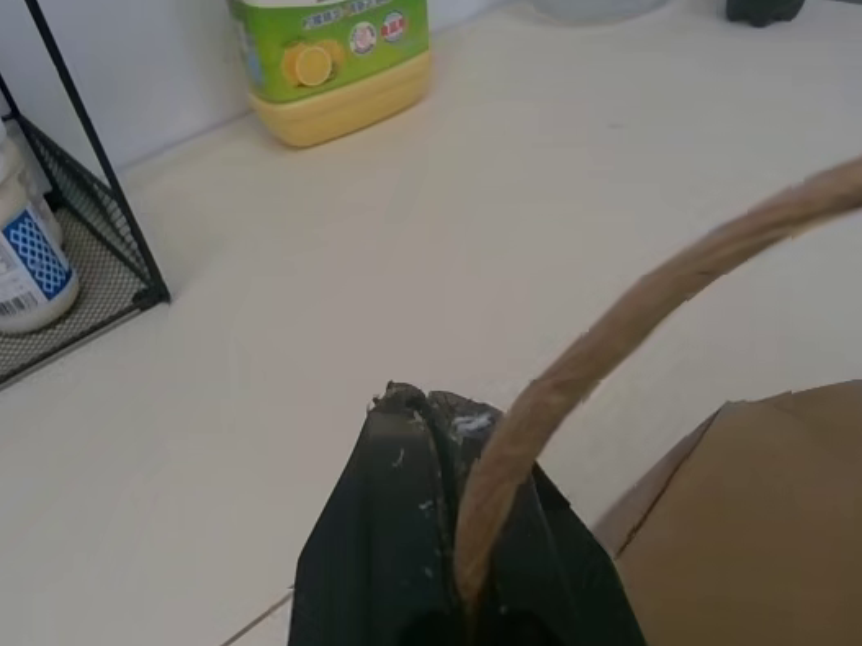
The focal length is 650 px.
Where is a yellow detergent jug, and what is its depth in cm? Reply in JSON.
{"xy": [332, 44], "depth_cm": 43.8}
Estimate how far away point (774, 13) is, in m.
0.518
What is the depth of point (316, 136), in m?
0.480
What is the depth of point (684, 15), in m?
0.567
